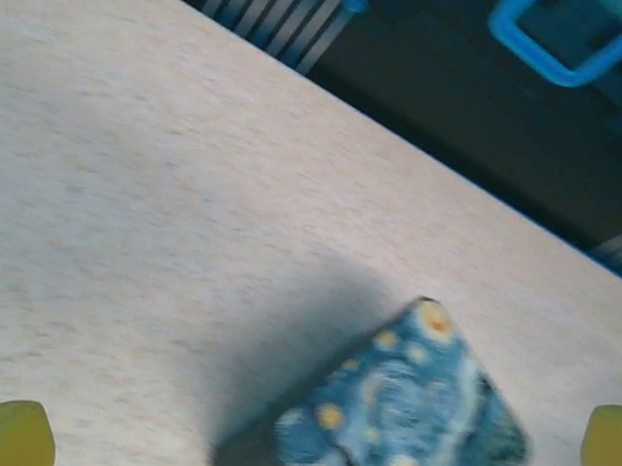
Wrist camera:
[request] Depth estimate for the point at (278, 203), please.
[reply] Looking through the camera, the point at (278, 203) is about 447 millimeters away.
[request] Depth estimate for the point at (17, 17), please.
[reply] Looking through the camera, the point at (17, 17) is about 386 millimeters away.
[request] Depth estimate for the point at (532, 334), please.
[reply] Looking through the camera, the point at (532, 334) is about 571 millimeters away.
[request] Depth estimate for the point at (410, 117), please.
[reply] Looking through the camera, the point at (410, 117) is about 618 millimeters away.
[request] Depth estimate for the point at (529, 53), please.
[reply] Looking through the camera, the point at (529, 53) is about 543 millimeters away.
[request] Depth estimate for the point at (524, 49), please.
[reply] Looking through the camera, the point at (524, 49) is about 541 millimeters away.
